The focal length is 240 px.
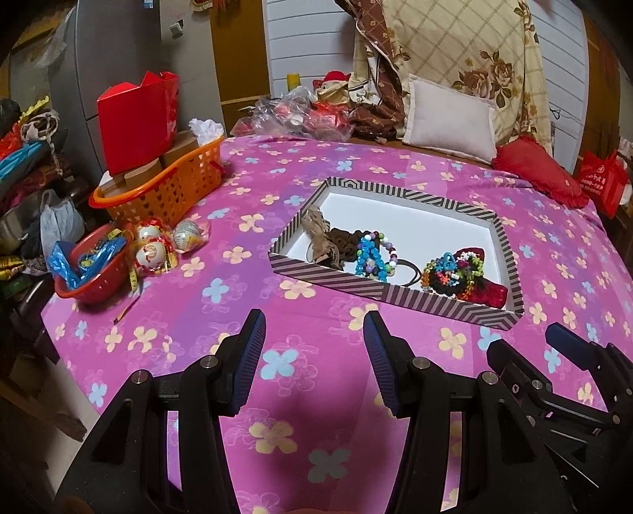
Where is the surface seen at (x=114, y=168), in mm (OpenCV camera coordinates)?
(-365, -166, 314)

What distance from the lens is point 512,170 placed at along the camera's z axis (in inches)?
23.44

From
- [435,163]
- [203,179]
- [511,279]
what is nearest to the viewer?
[511,279]

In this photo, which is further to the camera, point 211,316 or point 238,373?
point 211,316

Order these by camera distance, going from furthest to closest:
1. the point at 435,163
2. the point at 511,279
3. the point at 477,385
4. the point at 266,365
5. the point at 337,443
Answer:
the point at 435,163 > the point at 511,279 > the point at 266,365 > the point at 337,443 > the point at 477,385

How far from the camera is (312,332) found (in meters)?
0.26

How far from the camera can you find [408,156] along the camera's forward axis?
630 millimetres

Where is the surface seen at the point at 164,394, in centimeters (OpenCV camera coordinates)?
(-5.1, 4.7, 6.3)

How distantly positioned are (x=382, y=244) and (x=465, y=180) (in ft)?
1.11

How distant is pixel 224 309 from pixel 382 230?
0.26m

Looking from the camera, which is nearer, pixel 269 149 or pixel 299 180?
pixel 299 180

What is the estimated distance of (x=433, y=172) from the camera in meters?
0.55

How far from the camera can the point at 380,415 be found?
0.605ft

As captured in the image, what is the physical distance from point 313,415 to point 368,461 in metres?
0.07

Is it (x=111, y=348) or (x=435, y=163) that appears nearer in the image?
(x=111, y=348)

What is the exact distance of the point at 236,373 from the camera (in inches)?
2.97

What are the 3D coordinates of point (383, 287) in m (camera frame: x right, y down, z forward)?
(0.077, 0.031, 0.257)

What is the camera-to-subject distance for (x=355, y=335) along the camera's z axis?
0.25 meters

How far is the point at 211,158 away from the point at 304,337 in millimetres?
433

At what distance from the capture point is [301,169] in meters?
0.57

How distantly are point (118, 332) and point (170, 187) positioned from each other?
276mm

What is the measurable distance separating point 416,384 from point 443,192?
1.597 ft

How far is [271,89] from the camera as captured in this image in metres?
1.06
